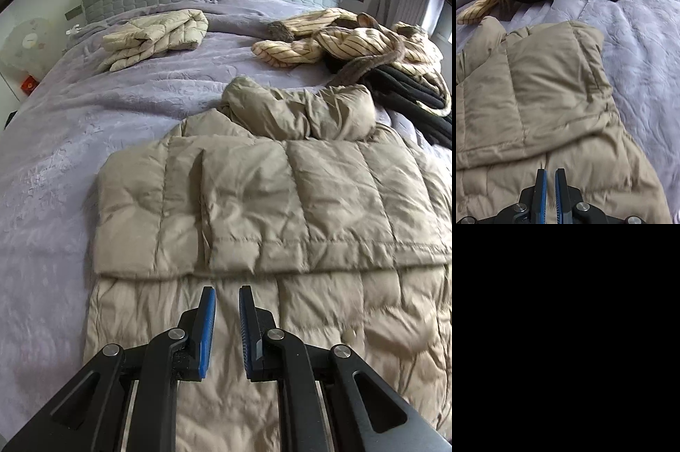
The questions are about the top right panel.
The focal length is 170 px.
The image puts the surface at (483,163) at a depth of 0.186 m.
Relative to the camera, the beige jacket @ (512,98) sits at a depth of 0.191 m.
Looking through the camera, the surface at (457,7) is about 0.610 m away.
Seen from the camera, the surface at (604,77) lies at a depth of 0.181 m.
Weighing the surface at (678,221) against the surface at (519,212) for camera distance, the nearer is the surface at (519,212).
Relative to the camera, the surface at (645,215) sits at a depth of 0.130 m.
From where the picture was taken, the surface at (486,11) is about 0.411 m away.
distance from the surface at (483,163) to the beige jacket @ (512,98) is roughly 0.091 m
